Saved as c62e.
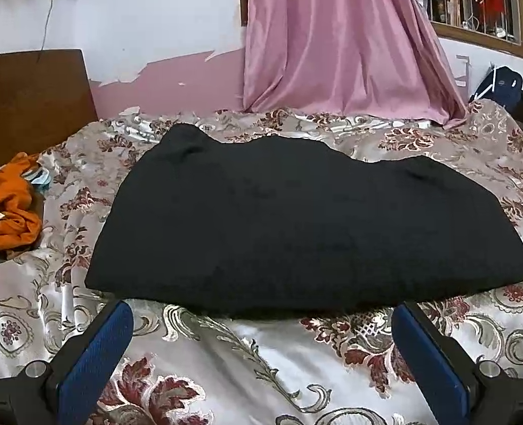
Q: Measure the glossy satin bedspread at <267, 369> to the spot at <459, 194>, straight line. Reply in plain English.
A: The straight-line distance between the glossy satin bedspread at <267, 369> and the spot at <459, 194> is 35.0 cm.
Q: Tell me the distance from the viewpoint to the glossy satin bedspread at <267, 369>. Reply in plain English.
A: Measured from the camera, the glossy satin bedspread at <267, 369> is 27.9 cm away.
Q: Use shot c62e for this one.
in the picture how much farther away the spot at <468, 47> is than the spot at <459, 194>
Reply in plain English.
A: The range offset of the spot at <468, 47> beyond the spot at <459, 194> is 88.8 cm.
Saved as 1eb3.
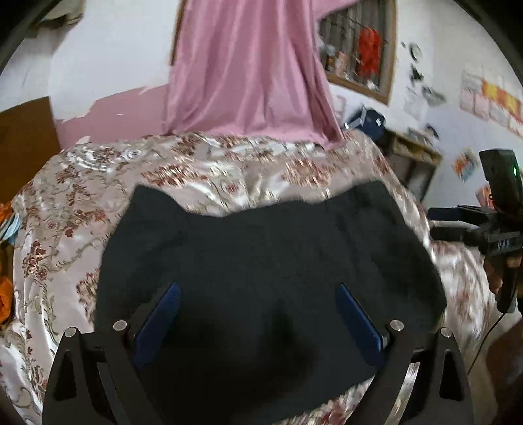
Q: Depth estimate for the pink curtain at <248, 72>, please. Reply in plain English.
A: The camera's distance to the pink curtain at <248, 72> comes out to 91.7 cm.
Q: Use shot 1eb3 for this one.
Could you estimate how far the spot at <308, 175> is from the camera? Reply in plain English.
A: The distance between the lens and the spot at <308, 175> is 57.9 cm.
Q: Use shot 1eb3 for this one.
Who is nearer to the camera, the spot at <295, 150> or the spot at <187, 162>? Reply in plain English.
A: Of the spot at <187, 162> and the spot at <295, 150>, the one nearer the lens is the spot at <187, 162>.
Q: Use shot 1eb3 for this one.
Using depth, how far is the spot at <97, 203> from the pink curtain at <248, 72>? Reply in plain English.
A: The straight-line distance between the spot at <97, 203> and the pink curtain at <248, 72> is 105.4 cm.
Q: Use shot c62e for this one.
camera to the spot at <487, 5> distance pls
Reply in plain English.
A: The spot at <487, 5> is at a depth of 116.1 cm.
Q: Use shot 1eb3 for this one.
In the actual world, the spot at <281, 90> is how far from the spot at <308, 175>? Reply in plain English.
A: A string stretched from the spot at <281, 90> to the spot at <308, 175> would measure 74.1 cm.
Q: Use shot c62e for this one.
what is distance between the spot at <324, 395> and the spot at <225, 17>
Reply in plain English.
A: Measured point to point, the spot at <324, 395> and the spot at <225, 17> are 153.8 cm apart.
